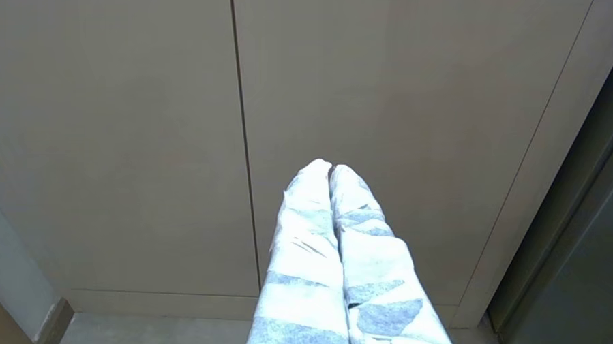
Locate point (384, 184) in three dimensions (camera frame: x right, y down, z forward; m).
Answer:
(0.155, 0.027, 0.894)

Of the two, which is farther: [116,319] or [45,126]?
[116,319]

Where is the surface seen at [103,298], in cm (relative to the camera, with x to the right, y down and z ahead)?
(-58.7, 36.4, 123.3)

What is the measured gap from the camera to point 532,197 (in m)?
0.890

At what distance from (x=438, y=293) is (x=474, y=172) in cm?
37.0

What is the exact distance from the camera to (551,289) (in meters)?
0.890

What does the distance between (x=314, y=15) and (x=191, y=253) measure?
0.662 m

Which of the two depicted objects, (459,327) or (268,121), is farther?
(459,327)

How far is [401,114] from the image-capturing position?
0.798 metres

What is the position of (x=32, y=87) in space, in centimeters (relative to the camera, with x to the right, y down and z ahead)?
(-51.1, -15.7, 81.5)

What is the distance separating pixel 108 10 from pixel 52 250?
696 mm

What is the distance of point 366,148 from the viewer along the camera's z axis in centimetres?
84.7

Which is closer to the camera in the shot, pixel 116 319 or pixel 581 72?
pixel 581 72

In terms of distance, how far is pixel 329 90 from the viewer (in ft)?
2.562

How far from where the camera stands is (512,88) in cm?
75.6

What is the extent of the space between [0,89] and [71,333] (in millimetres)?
738

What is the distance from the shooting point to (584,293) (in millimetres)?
893

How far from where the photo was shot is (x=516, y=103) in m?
0.773

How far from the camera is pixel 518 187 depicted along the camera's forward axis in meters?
0.879

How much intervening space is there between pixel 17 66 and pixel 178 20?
324mm

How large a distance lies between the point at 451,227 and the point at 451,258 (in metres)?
0.101
